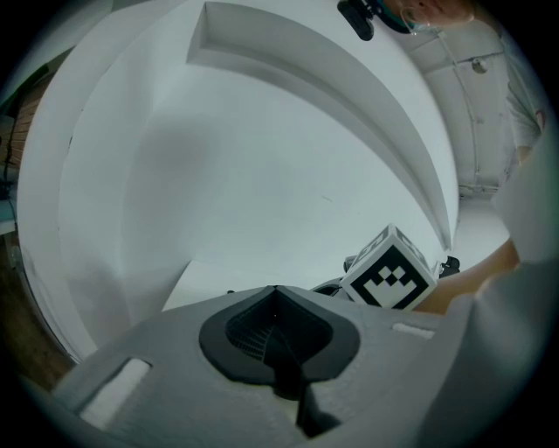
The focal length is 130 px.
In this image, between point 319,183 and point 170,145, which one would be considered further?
point 319,183

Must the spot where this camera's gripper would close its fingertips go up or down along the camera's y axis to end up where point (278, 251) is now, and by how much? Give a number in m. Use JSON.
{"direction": "down", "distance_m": 0.037}

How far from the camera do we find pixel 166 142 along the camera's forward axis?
0.249 m

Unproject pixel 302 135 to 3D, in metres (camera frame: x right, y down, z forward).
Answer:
(0.073, -0.271, 0.364)

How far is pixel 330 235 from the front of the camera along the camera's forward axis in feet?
1.488

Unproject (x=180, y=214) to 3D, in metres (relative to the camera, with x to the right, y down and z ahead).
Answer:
(-0.255, -0.019, 0.294)

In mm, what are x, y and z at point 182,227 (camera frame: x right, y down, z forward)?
(-254, 12, 300)

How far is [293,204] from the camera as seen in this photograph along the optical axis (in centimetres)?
38.8

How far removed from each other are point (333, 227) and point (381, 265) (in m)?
0.377

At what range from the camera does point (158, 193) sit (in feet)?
0.871

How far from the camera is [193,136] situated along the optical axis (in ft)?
0.892

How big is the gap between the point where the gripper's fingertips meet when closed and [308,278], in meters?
0.394

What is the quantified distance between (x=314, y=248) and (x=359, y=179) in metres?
0.326

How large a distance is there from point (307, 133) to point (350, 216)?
33.7 cm

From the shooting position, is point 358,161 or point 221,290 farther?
point 358,161

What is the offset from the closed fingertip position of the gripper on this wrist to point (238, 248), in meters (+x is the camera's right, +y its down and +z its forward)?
(-0.121, 0.019, 0.248)

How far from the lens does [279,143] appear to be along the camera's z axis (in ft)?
1.137

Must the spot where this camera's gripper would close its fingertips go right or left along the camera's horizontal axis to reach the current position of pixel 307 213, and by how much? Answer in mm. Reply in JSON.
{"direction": "right", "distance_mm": 80}

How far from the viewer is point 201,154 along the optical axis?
11.32 inches

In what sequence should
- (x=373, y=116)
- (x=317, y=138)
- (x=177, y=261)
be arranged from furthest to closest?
(x=373, y=116), (x=317, y=138), (x=177, y=261)

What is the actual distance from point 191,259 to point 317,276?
0.432m

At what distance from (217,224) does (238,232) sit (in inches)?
2.27

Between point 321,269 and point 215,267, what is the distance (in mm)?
368

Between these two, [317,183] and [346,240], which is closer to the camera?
[317,183]

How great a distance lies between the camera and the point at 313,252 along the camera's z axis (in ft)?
1.447

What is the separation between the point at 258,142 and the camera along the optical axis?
1.075 feet

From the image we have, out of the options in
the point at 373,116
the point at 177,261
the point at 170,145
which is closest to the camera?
the point at 170,145
